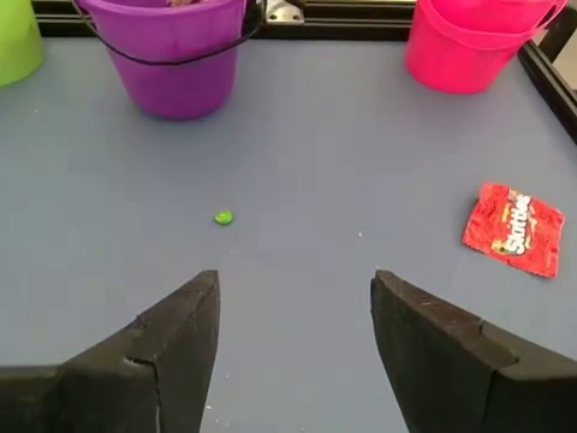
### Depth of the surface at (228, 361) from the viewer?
about 269 millimetres

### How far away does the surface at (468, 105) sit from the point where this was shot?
about 465 millimetres

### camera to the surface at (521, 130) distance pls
about 446 millimetres

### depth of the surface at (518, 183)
about 396 millimetres

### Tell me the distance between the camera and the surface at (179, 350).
about 66 millimetres

